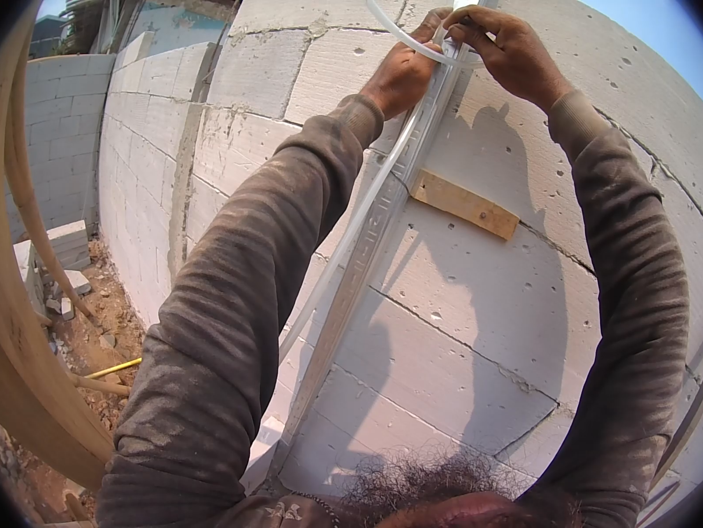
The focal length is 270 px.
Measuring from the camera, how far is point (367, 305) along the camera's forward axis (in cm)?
45.8

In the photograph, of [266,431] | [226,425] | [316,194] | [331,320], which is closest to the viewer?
[226,425]

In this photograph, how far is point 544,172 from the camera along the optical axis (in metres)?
0.269

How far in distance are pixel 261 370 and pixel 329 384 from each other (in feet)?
1.334

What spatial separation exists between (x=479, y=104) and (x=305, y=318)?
1.121 feet

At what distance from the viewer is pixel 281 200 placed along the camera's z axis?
222 mm

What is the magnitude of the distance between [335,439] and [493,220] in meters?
0.665

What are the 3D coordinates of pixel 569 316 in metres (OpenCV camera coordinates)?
(0.314, 0.075, 0.291)

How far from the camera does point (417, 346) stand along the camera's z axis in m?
0.432

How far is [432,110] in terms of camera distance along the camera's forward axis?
0.911 feet

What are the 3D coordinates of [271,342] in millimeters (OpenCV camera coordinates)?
(-67, 66, 213)

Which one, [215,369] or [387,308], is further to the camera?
[387,308]

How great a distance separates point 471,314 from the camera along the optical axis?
369mm

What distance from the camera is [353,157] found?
0.250 metres

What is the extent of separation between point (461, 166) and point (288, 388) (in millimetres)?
647

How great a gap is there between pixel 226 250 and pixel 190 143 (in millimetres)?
670

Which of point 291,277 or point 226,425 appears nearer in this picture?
point 226,425

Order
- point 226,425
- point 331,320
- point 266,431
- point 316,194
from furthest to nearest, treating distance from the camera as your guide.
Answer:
point 266,431, point 331,320, point 316,194, point 226,425

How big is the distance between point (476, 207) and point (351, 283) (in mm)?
205

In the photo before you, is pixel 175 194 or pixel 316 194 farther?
pixel 175 194

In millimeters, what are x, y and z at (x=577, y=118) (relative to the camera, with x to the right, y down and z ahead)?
(202, -131, 152)

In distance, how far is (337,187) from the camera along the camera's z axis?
10.12 inches

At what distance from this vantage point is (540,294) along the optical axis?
1.016ft
